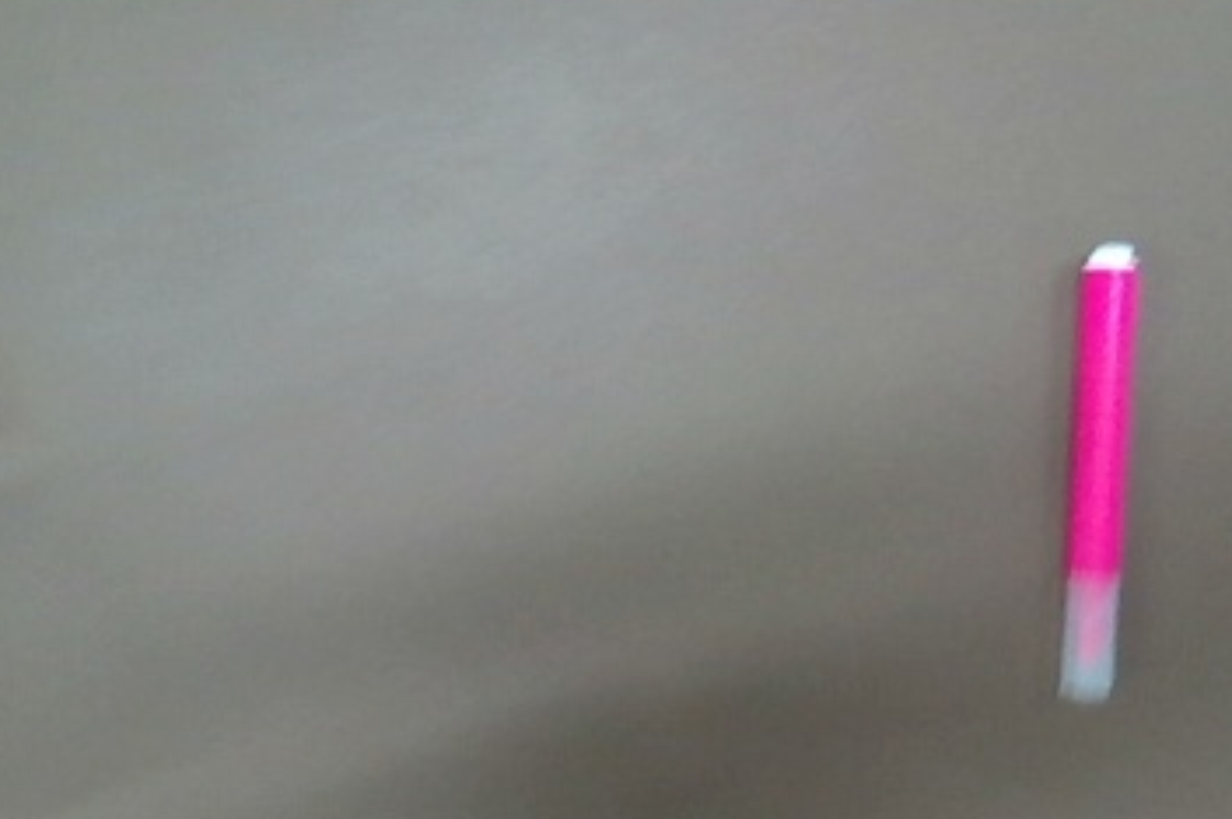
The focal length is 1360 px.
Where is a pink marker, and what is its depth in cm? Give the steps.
Location: (1111, 274)
Edges: (1082, 701), (1113, 247)
Size in the image = sqrt((1113 - 1082)^2 + (701 - 247)^2) = 455 px
Actual size: about 13.5 cm
Depth = focal length * actual size / size in the image = 1360 * 13.5 / 455 = 40.4 cm
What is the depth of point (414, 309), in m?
0.374
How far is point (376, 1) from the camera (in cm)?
36.4
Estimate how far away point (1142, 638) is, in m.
0.408
